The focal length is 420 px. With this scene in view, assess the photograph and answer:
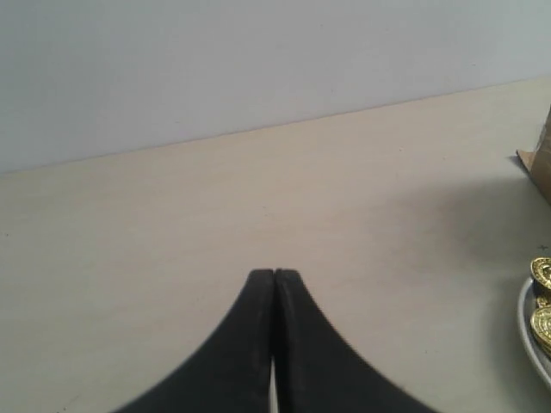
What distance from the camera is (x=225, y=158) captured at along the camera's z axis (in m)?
0.607

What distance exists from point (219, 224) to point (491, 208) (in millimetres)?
288

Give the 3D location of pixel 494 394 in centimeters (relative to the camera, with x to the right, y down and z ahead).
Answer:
(14.4, 13.5, 27.9)

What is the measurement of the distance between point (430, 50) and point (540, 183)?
0.968 ft

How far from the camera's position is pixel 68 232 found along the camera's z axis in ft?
1.603

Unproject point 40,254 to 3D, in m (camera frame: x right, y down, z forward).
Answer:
(-0.250, 0.072, 0.459)

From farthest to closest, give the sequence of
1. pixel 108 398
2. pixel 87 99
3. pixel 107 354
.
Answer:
pixel 87 99
pixel 107 354
pixel 108 398

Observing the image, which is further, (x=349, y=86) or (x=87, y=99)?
(x=349, y=86)

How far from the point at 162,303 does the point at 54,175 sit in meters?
0.347

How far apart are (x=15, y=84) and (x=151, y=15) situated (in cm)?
20.5

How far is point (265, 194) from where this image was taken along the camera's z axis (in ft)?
1.682

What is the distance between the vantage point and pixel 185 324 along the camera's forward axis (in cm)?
35.4

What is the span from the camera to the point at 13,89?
57.5cm

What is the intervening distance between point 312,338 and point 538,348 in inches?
11.32

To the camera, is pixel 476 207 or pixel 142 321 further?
pixel 476 207

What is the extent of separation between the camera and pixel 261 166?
1.887 feet

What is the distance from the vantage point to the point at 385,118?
26.23 inches

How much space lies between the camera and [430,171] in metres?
0.519

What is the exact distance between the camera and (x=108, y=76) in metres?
0.589

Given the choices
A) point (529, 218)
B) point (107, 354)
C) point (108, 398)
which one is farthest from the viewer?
point (529, 218)

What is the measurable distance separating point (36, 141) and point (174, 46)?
249 mm

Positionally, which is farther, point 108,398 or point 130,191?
point 130,191

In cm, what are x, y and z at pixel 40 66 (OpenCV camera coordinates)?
(-30.8, -15.9, 56.4)
